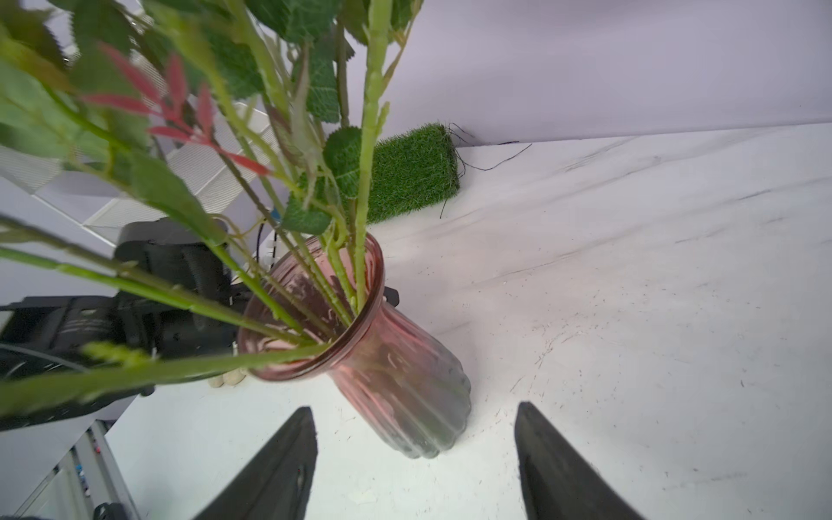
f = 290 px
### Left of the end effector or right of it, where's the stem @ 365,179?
Left.

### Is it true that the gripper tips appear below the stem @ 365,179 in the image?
Yes.

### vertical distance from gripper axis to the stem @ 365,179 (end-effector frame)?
Up by 2.2 inches.

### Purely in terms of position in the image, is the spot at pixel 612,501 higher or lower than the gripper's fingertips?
Lower.

